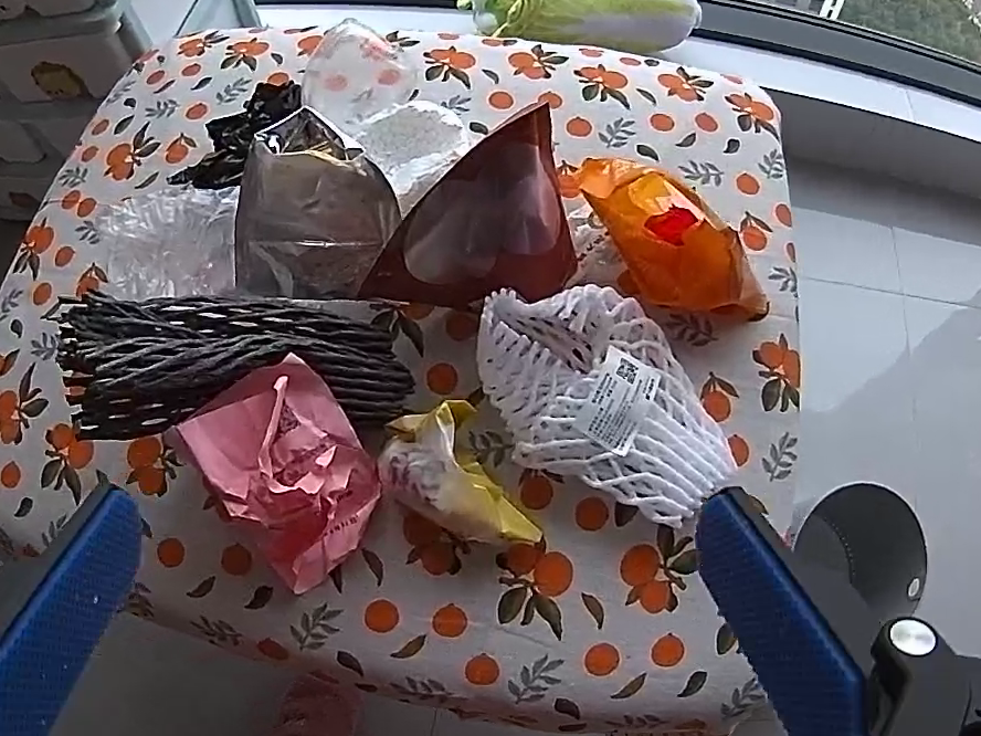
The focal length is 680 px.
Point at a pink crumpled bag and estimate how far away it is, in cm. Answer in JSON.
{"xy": [293, 468], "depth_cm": 36.5}
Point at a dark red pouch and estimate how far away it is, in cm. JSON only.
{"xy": [485, 224], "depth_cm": 40.6}
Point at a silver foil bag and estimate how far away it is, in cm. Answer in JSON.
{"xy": [309, 219], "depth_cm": 44.0}
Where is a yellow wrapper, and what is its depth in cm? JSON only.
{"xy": [457, 484], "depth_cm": 35.7}
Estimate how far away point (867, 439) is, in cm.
98.7
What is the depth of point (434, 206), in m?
0.394
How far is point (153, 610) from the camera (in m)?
0.408
